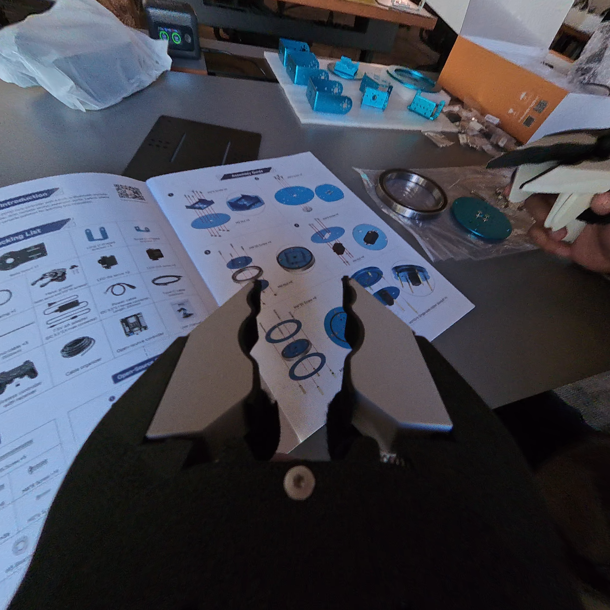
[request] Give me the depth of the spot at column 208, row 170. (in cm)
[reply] 29.1 centimetres or so.
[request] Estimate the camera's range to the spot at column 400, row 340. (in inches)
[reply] Estimated at 3.6 inches.
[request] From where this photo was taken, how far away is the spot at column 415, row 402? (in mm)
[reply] The depth is 69 millimetres.
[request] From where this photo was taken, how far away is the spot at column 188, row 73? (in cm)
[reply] Approximately 42.1 centimetres.
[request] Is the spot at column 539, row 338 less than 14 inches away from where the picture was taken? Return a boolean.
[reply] true
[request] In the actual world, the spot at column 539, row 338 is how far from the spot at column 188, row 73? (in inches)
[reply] About 24.1 inches apart.
